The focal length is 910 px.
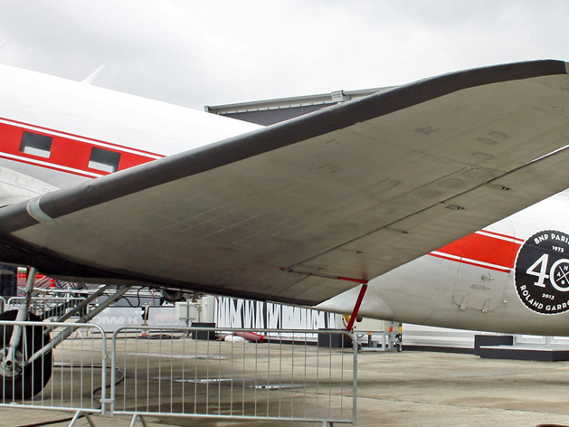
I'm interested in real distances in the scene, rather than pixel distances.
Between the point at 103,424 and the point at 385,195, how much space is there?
3.22 metres

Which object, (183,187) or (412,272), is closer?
(183,187)

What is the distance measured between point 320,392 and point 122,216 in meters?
4.52

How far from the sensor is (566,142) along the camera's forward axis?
19.1ft

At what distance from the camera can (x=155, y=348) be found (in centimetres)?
1330

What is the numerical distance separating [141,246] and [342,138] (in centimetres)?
277

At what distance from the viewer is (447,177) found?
22.0 ft

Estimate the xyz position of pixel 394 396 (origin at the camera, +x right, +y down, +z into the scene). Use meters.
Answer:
(1.28, 2.11, 10.65)

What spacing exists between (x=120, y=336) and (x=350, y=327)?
283 centimetres

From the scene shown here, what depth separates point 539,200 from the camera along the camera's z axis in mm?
7062

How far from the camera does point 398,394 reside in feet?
35.6

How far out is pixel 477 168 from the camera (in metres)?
6.46

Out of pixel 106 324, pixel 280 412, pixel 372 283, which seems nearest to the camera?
pixel 280 412

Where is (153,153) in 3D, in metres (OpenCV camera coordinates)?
(-1.35, -0.63, 9.48)

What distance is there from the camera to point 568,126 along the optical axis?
5.47 m

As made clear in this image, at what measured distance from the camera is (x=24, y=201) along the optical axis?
8545 millimetres

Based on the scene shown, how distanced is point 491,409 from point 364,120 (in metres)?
5.02

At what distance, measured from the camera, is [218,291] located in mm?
9512

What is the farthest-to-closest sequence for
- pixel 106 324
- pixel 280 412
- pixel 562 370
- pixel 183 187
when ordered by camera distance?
pixel 106 324, pixel 562 370, pixel 280 412, pixel 183 187

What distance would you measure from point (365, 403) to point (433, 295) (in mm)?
1738

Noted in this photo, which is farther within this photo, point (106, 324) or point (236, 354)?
point (106, 324)

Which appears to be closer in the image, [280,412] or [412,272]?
[280,412]

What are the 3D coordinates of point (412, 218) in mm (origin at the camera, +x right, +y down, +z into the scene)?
(1076, 40, 7655)
